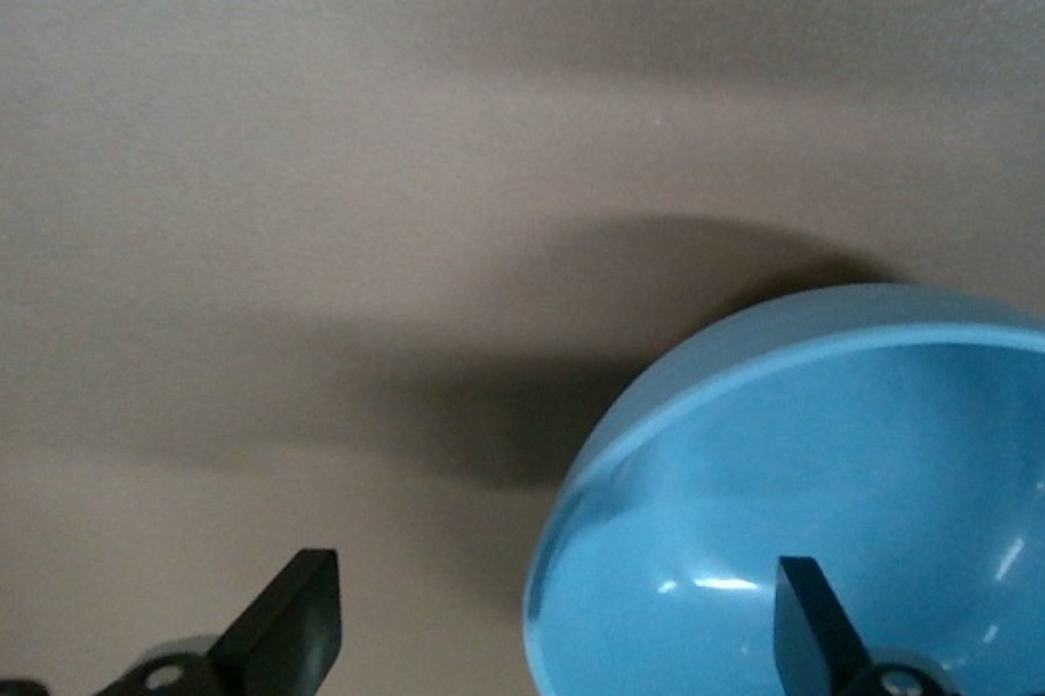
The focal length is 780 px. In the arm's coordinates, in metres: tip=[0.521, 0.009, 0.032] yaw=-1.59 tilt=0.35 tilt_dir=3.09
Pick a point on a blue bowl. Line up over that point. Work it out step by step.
Blue bowl: pixel (900, 519)
Spot straight below the gripper: (558, 599)
Error right in the image ≈ 0.083 m
Error up in the image ≈ -0.004 m
Image right, in the arm's axes = (cos(yaw), sin(yaw)) = (cos(-1.59), sin(-1.59)) = (-0.019, -1.000)
Image up, in the arm's axes = (-sin(yaw), cos(yaw)) = (1.000, -0.019)
Move = error right × image right + error up × image up = 0.083 × (-0.019, -1.000) + (-0.004) × (1.000, -0.019) = (-0.006, -0.083) m
Goal = tip + move = (0.521, 0.009) + (-0.006, -0.083) = (0.515, -0.074) m
Distance to move = √((-0.006)² + (-0.083)²) = 0.083 m
Already lined up (within 0.02 m)? 0.083 ≥ 0.02, so no
